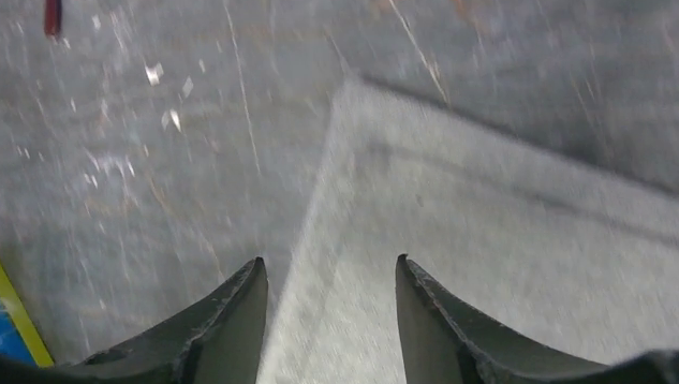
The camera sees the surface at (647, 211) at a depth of 148 mm.
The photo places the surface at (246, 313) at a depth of 110 mm.
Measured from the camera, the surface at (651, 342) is 152 mm away.
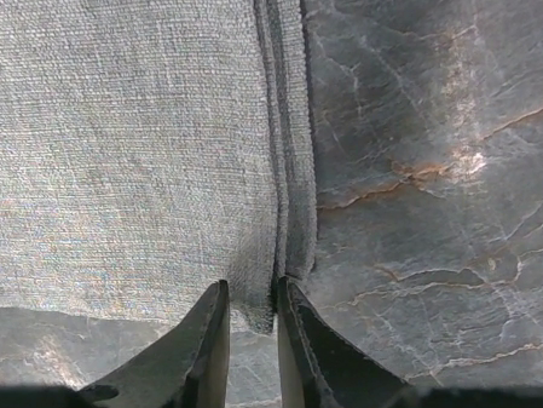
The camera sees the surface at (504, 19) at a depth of 116 mm.
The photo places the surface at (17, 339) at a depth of 206 mm.
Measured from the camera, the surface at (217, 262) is 159 mm away.
